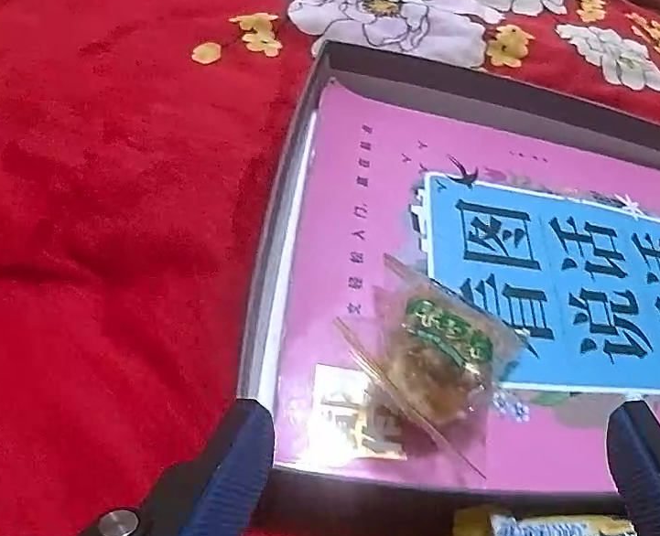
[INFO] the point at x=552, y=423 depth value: 8 in
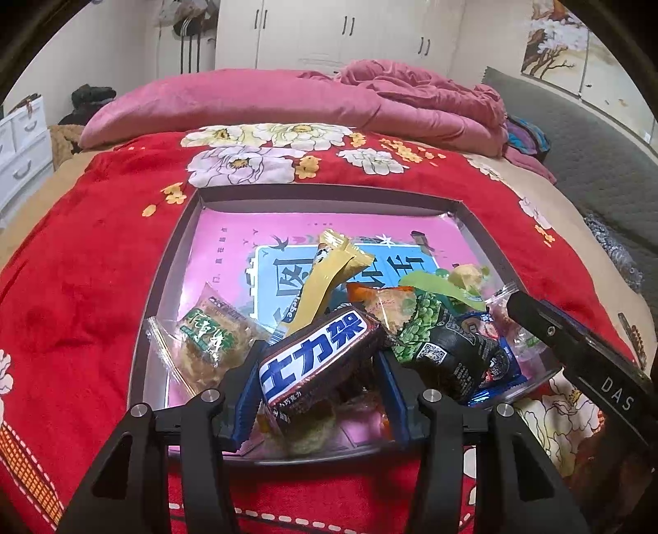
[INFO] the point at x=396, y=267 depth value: 9 in
